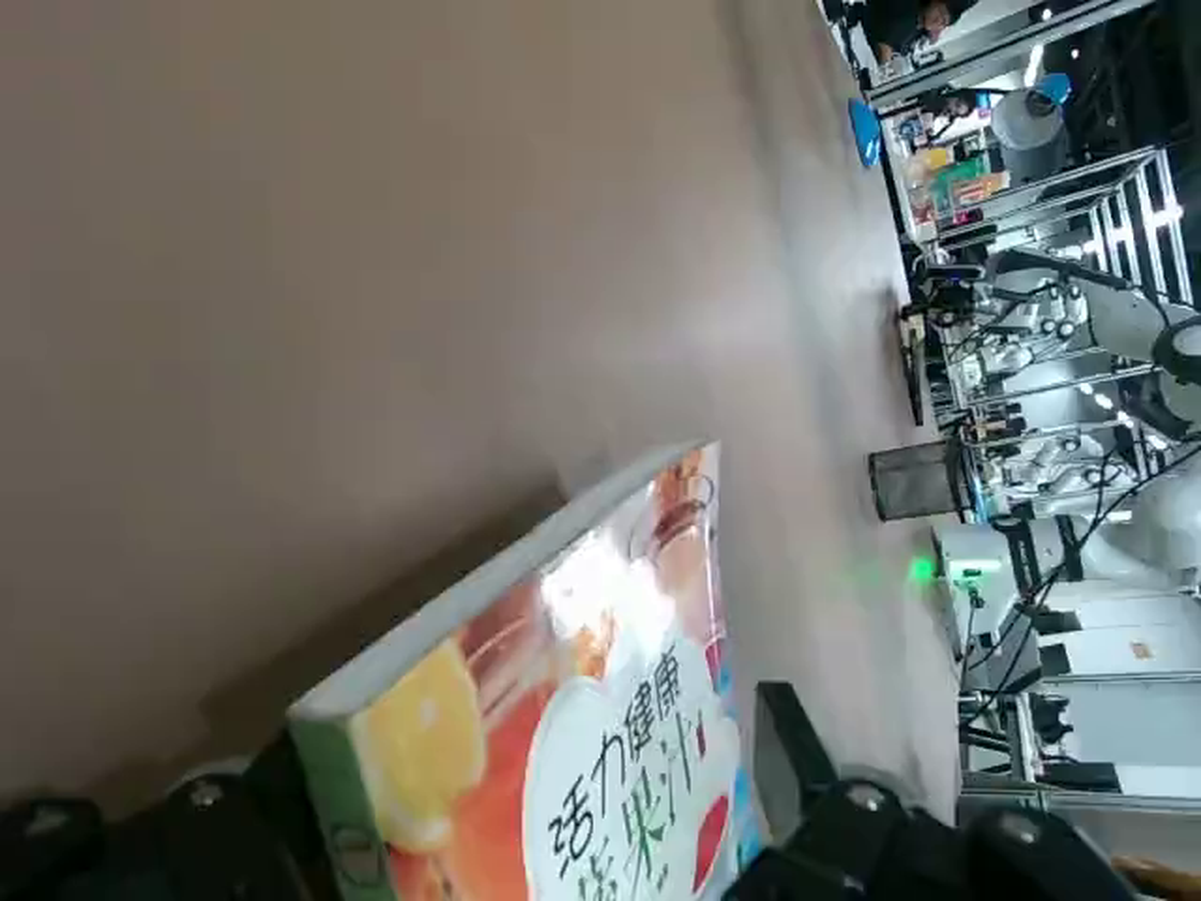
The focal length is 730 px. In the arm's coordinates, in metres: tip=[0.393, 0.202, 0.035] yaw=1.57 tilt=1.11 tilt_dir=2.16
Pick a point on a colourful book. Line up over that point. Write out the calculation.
Colourful book: at (532, 742)
Going straight down, the gripper lands at: (541, 698)
Error right in the picture ≈ -0.001 m
Error up in the picture ≈ -0.010 m
Picture right, in the arm's axes = (cos(yaw), sin(yaw)) = (cos(1.57), sin(1.57)) = (0.001, 1.000)
Picture up, in the arm's axes = (-sin(yaw), cos(yaw)) = (-1.000, 0.001)
Move = error right × picture right + error up × picture up = -0.001 × (0.001, 1.000) + (-0.010) × (-1.000, 0.001) = (0.010, -0.001) m
Target = tip + move = (0.393, 0.202) + (0.010, -0.001) = (0.403, 0.201) m
Length of the move = √(0.010² + (-0.001)²) = 0.010 m
Already lined up (within 0.02 m)? 0.010 < 0.02, so yes
